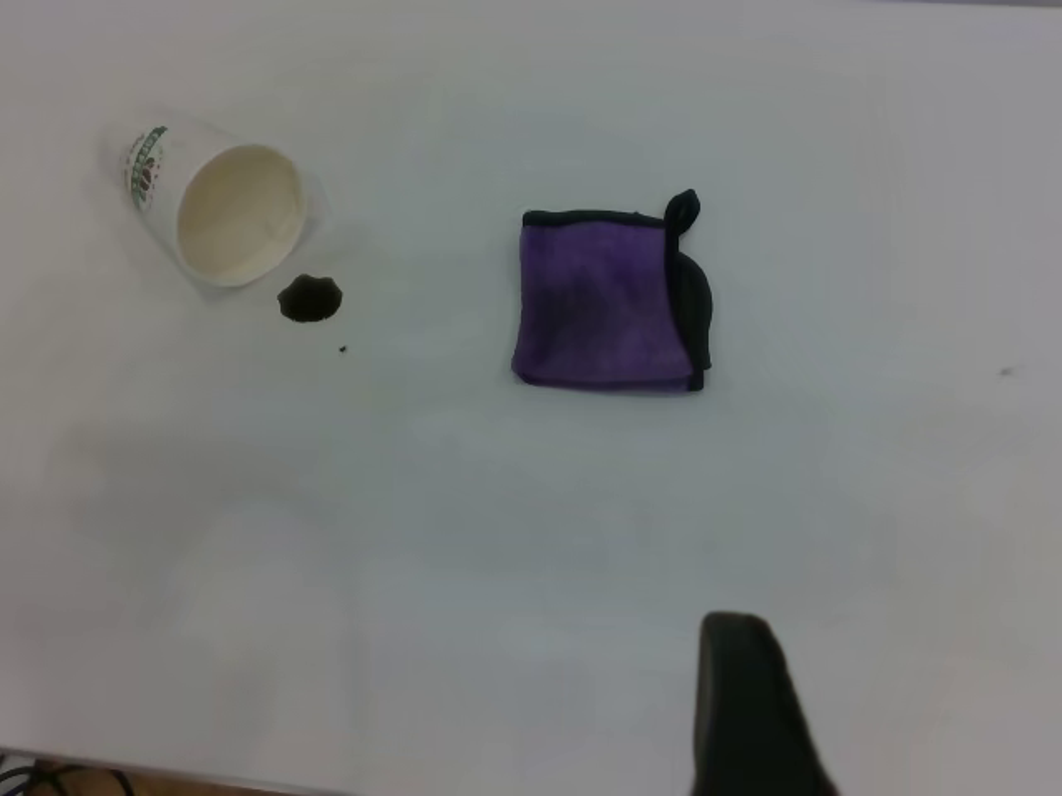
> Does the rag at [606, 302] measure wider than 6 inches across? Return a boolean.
false
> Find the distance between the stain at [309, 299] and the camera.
approximately 24.0 inches
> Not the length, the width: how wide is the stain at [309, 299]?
approximately 1.5 inches
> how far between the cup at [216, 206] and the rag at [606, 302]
approximately 9.7 inches
